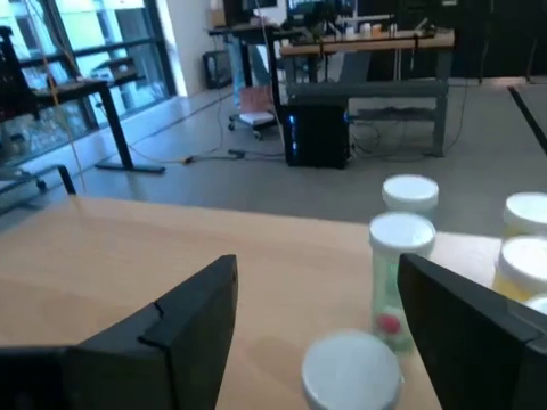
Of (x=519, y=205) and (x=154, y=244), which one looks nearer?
(x=519, y=205)

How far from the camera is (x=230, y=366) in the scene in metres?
0.176

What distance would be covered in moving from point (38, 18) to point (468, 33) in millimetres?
4171

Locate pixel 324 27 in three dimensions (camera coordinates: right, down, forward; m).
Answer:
(0.398, -1.380, 2.861)

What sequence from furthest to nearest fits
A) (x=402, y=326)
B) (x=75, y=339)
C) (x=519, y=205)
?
1. (x=75, y=339)
2. (x=402, y=326)
3. (x=519, y=205)

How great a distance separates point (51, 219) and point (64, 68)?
3.683 m

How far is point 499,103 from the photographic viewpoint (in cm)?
359.6

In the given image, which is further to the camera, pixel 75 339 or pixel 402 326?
pixel 75 339

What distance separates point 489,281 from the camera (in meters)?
0.201

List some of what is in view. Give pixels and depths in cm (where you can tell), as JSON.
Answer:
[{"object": "white-capped bottle", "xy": [350, 367]}, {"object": "pale green bottle", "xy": [385, 289], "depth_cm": 16.2}]

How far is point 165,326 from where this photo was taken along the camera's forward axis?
0.065 metres

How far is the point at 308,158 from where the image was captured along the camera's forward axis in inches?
109.45

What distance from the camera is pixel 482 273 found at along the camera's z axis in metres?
0.208

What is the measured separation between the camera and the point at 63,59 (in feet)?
11.153

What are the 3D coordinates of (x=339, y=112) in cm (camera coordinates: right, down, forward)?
(45.6, -64.1, 254.3)

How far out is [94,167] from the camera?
3.247 m

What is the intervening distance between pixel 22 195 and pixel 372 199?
2600mm

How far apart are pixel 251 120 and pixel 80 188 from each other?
5.144 ft
